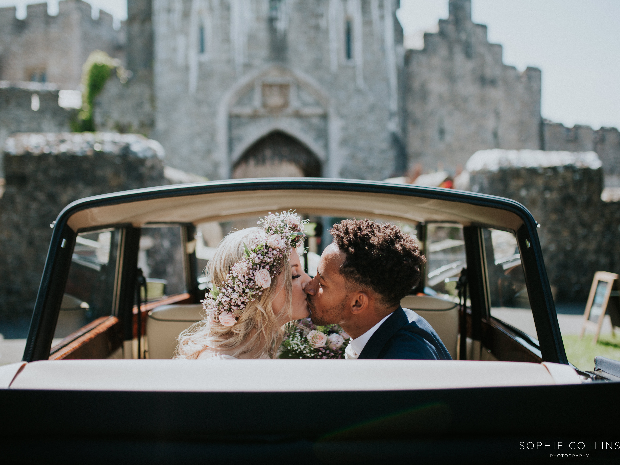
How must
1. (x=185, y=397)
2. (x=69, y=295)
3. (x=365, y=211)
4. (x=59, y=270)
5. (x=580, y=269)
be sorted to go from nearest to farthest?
1. (x=185, y=397)
2. (x=59, y=270)
3. (x=69, y=295)
4. (x=365, y=211)
5. (x=580, y=269)

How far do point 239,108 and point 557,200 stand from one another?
40.8ft

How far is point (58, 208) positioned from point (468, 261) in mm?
7481

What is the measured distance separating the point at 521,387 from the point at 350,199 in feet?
4.72

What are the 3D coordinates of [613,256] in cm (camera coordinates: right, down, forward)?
(637, 52, 834)

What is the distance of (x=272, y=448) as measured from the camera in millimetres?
1006

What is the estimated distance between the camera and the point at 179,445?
1017 millimetres

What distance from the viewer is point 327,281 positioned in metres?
1.74

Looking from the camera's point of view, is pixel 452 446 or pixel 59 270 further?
pixel 59 270

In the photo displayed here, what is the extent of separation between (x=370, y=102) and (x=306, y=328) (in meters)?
16.0

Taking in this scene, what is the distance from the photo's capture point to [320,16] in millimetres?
16487

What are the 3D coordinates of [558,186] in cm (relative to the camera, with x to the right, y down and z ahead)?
(521, -96, 830)

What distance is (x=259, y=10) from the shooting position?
52.8 feet

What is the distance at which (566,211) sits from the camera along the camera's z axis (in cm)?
834

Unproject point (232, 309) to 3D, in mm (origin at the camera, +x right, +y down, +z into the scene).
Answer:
(-350, 347, 1737)

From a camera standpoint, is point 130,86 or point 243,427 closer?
point 243,427

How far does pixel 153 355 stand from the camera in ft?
9.46

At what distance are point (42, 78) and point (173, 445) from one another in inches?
1353

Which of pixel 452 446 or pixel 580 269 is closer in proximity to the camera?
pixel 452 446

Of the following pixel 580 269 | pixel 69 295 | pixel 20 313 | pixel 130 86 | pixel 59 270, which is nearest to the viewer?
pixel 59 270

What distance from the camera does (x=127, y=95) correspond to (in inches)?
617

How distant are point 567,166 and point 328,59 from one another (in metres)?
11.3

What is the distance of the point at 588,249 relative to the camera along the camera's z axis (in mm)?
8321
